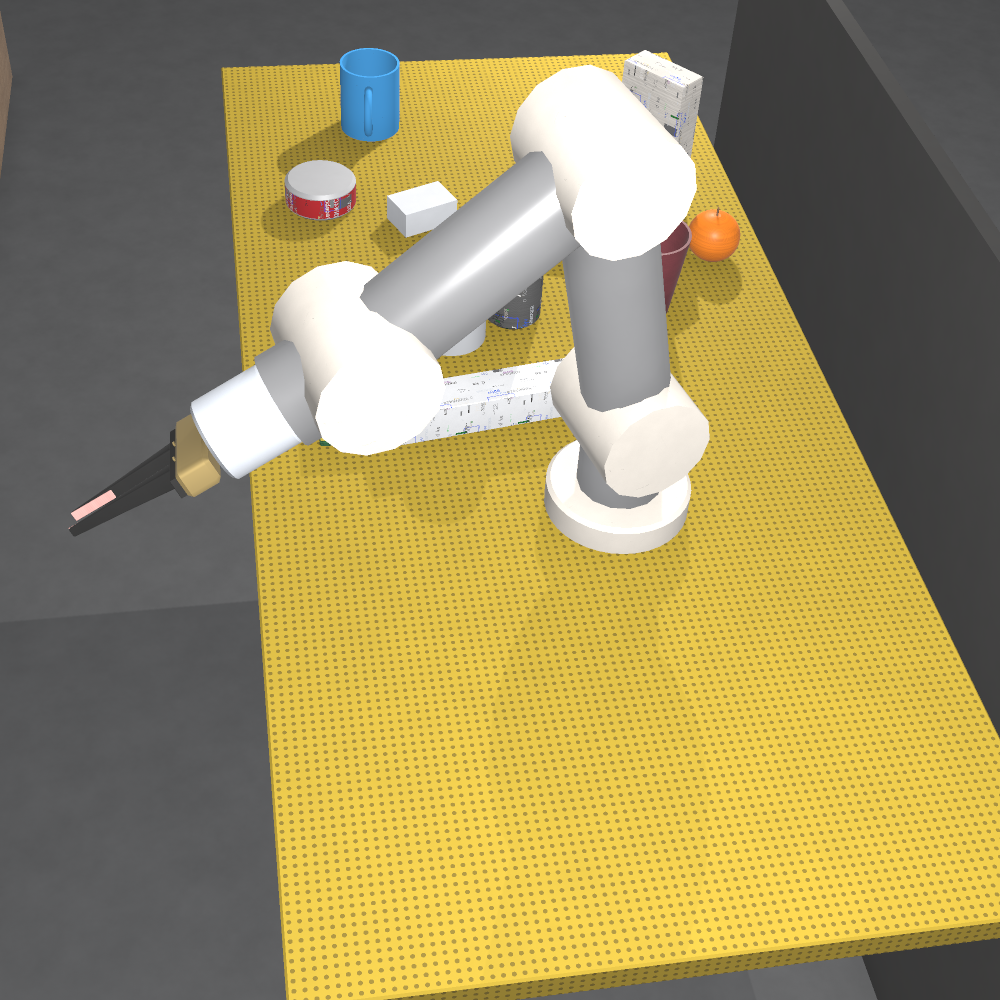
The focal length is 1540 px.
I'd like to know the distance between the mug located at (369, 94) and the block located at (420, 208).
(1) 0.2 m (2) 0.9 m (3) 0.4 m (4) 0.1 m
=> 1
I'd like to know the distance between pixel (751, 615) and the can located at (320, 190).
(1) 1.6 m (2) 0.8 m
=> 2
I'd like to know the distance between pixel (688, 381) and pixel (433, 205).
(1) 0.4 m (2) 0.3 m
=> 1
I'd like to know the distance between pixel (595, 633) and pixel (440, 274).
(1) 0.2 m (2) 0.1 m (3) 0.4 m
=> 3
